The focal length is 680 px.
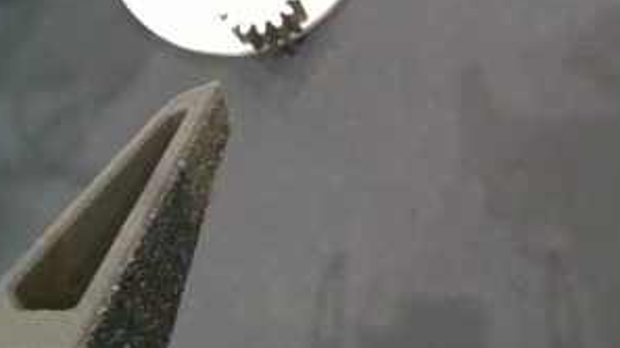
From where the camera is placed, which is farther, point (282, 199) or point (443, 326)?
point (282, 199)

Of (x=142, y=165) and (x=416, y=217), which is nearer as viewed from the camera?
(x=142, y=165)

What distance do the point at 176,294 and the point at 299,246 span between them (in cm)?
23.2

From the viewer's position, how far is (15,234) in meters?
0.37

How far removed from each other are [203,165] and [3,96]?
0.30 m

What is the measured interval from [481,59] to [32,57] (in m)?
0.24

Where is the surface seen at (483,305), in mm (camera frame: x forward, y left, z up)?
(314, -82, -62)

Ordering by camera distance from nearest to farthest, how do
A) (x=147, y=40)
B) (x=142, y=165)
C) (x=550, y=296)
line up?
(x=142, y=165), (x=550, y=296), (x=147, y=40)

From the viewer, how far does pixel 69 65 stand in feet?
1.24

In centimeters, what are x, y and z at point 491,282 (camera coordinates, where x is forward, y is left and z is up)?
(31.5, -8.6, -5.1)

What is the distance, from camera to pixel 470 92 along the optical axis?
0.33 metres

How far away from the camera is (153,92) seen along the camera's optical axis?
366mm

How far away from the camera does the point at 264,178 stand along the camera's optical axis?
1.135 ft

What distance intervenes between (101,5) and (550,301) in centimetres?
27.9

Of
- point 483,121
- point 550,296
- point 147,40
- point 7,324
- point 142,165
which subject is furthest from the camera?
point 147,40

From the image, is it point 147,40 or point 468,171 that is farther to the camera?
point 147,40

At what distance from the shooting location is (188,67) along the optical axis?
14.36 inches

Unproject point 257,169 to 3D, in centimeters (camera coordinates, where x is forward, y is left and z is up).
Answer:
(34.8, 2.4, 0.3)

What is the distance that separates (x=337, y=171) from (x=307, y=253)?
42 mm

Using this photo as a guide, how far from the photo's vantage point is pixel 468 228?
1.055 feet

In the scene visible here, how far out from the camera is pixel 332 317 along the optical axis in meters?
0.33

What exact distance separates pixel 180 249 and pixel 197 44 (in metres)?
0.27

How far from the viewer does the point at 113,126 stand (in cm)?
36.7
